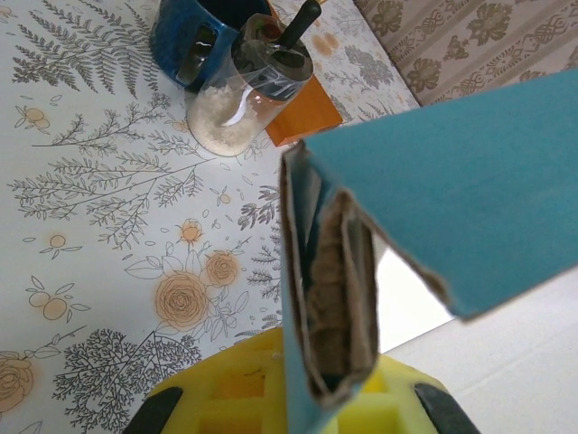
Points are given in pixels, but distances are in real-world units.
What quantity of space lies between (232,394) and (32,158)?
23.8cm

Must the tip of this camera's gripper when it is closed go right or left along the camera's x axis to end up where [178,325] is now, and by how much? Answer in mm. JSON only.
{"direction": "left", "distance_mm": 82}

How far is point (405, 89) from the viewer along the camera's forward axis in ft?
2.205

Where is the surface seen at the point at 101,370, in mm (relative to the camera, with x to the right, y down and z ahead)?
(-114, 91, 209)

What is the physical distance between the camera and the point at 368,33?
0.674 m

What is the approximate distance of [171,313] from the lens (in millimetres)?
246

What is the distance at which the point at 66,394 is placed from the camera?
0.195 m

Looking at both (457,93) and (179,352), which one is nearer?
(179,352)

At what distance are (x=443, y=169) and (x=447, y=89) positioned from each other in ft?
2.404

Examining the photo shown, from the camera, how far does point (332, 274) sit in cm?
5.8

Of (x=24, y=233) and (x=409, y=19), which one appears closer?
(x=24, y=233)

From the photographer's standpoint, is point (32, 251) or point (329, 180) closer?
point (329, 180)

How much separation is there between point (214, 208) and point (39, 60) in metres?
0.170

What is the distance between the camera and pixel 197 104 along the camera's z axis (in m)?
0.306

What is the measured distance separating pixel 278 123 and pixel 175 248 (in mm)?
180

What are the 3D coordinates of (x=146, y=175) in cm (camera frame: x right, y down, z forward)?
(-11.5, -3.3, 27.7)

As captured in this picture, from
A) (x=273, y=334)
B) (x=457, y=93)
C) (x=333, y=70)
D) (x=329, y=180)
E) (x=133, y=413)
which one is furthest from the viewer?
(x=457, y=93)

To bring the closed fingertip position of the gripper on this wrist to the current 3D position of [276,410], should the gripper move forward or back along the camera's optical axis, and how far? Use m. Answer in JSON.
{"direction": "back", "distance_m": 0.037}

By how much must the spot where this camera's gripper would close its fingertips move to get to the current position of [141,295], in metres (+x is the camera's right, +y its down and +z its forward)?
(-0.105, 0.019, 0.146)

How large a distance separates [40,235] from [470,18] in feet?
2.401

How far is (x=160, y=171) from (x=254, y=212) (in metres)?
0.090

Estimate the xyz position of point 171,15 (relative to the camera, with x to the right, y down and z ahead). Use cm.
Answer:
(-9.9, -16.4, 28.4)

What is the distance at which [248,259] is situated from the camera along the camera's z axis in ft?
0.996

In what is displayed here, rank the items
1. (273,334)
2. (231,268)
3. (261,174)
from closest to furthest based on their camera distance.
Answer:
(273,334)
(231,268)
(261,174)

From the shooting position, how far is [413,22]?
692mm

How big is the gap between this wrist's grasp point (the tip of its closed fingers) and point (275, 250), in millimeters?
233

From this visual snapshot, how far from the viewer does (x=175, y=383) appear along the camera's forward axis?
6.5 centimetres
